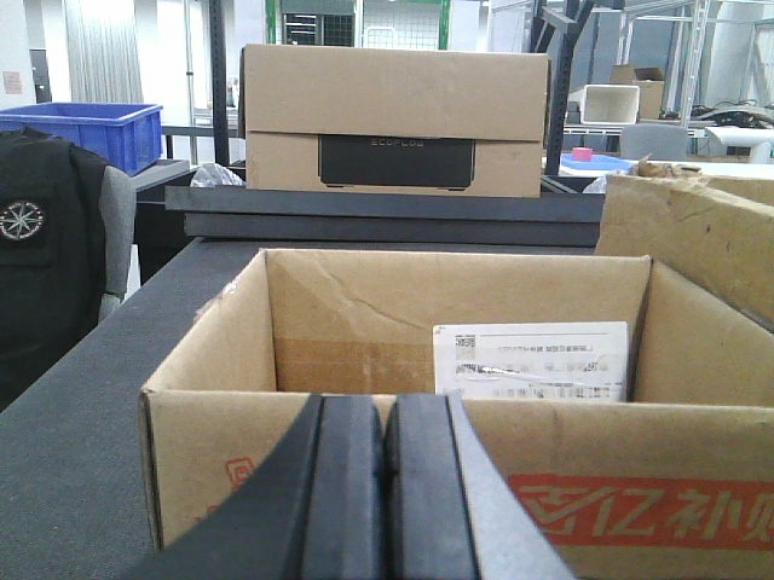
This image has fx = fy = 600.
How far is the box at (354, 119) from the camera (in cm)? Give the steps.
Physical size ≈ 47.7 cm
Edge pixels: (246, 116), (543, 126)
Size in the image = √((543 - 246)² + (126 - 116)²) = 297 px
Depth = focal length × physical size / size in the image = 600 × 47.7 / 297 = 96.4 cm
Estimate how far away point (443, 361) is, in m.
0.32
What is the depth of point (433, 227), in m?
0.96
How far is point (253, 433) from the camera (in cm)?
17.7
